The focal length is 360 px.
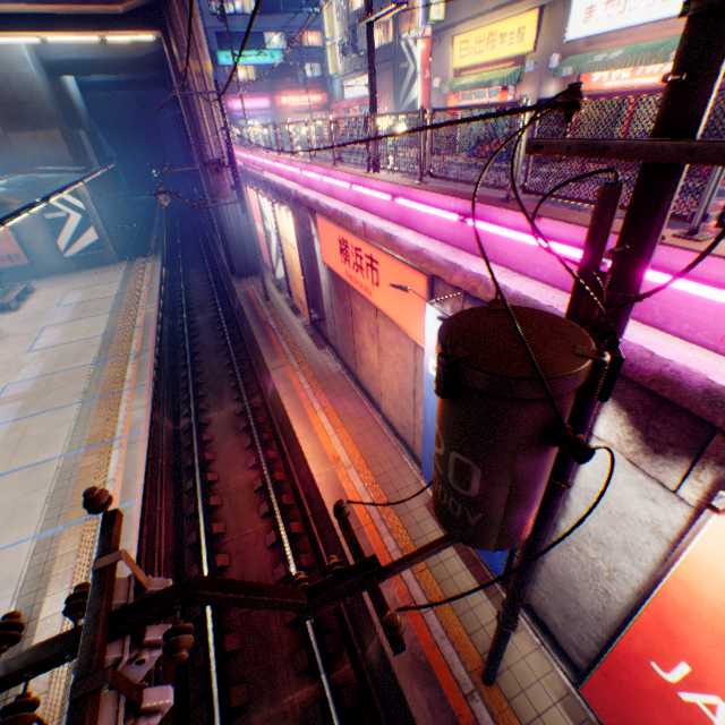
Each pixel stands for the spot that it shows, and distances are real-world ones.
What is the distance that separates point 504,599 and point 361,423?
7.46 metres

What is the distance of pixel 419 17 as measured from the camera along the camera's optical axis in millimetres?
24078

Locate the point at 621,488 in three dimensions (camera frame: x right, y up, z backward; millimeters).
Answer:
(3099, -1512, -4340)

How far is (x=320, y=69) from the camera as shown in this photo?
47.4 m

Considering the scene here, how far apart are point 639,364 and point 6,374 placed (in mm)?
22316

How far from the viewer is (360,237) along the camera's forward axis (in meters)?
9.03

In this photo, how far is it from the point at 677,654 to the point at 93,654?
490 centimetres

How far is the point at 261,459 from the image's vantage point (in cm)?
1235

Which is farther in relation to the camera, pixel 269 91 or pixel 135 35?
pixel 269 91

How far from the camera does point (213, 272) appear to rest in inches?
1159

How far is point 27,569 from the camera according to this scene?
861cm

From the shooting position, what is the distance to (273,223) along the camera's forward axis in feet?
53.4

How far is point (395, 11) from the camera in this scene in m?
7.95

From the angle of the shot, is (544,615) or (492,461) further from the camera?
(544,615)

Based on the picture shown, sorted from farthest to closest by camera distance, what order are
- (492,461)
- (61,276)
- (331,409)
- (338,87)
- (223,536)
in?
1. (338,87)
2. (61,276)
3. (331,409)
4. (223,536)
5. (492,461)

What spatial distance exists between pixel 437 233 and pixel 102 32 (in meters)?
21.4

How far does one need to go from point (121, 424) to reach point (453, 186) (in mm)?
14988

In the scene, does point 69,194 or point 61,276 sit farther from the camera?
point 61,276

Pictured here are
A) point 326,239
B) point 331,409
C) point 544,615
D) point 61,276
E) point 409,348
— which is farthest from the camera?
point 61,276

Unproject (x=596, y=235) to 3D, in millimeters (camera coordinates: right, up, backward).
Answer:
(1398, 761, -2166)

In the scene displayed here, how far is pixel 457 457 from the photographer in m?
2.33

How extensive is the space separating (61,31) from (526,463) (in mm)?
25775

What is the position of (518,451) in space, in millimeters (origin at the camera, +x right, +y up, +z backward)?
(893, -510, -2078)
